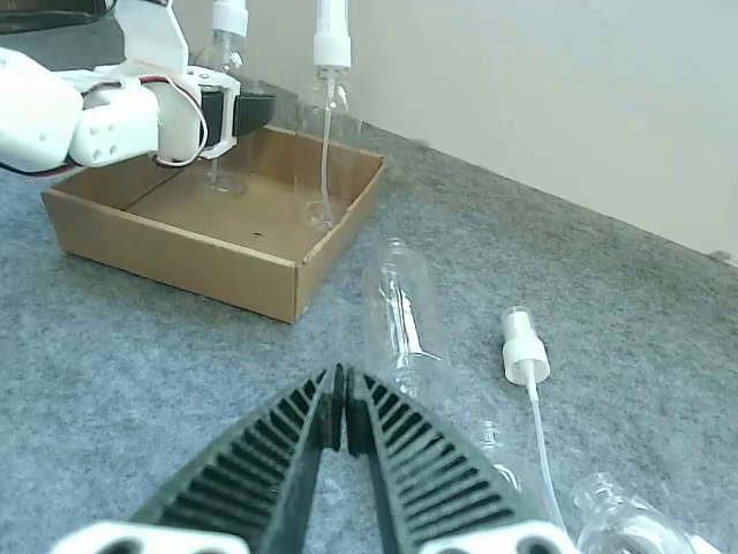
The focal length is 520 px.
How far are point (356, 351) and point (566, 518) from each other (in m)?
0.125

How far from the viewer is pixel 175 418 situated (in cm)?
23.4

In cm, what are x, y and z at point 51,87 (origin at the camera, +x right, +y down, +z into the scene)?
(-13.4, -7.7, 21.1)

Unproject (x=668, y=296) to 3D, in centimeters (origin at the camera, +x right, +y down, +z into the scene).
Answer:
(19.6, 1.2, 35.8)

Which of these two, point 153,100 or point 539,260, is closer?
point 153,100

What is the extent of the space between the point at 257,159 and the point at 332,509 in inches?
10.70

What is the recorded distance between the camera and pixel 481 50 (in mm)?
431

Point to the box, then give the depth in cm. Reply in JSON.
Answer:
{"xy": [174, 253], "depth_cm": 27.6}

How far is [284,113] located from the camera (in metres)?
0.510

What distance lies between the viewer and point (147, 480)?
210 millimetres

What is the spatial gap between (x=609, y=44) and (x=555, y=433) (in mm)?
289

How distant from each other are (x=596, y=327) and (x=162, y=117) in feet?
0.906

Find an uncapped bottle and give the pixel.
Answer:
(405, 313)

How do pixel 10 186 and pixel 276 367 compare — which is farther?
pixel 10 186

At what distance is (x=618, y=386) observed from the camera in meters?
0.285

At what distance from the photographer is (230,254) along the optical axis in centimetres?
26.5

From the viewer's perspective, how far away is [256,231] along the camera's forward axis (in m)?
0.348

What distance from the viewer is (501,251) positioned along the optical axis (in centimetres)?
37.2

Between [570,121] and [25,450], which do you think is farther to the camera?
[570,121]
